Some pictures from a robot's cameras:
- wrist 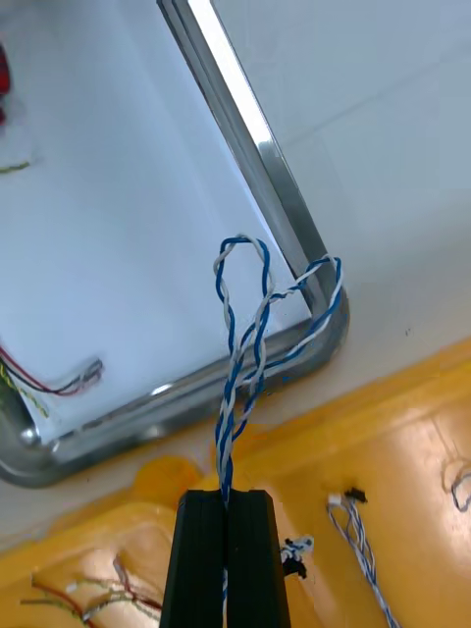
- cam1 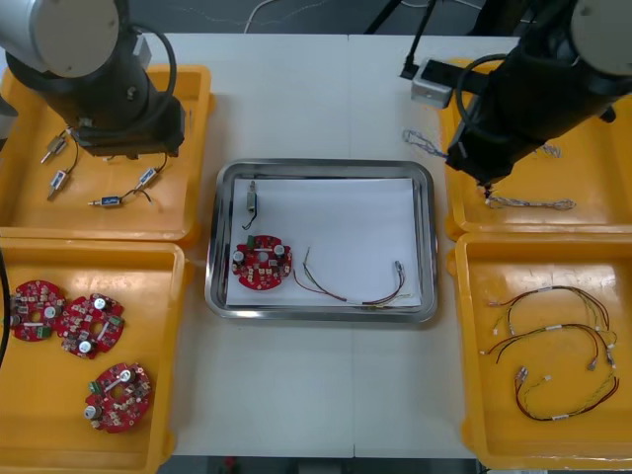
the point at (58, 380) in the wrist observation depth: 27 cm
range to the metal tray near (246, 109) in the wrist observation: 21 cm
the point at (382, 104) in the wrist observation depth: 23 cm
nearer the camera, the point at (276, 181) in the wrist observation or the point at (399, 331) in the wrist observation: the point at (276, 181) in the wrist observation
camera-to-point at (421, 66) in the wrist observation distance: 23 cm
